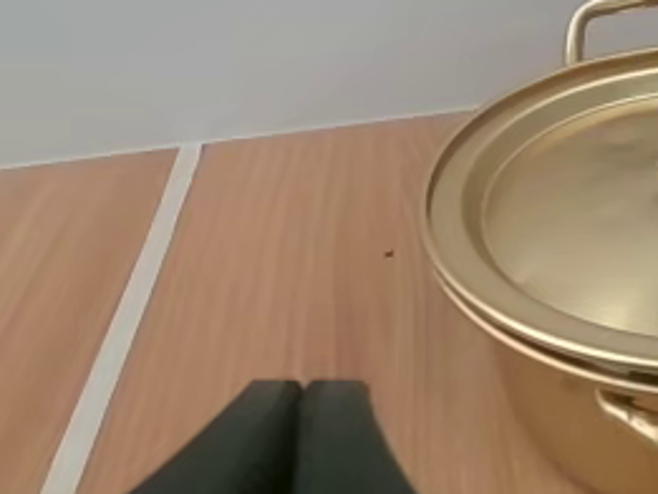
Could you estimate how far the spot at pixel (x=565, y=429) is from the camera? 10.2 inches
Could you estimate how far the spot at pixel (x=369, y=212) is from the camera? 16.8 inches
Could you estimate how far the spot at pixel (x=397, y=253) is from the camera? 15.7 inches
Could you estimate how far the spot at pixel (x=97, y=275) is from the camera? 16.8 inches
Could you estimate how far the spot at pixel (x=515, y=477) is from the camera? 11.5 inches
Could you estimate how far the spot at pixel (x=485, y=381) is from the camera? 12.9 inches
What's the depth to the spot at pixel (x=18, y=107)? 20.1 inches
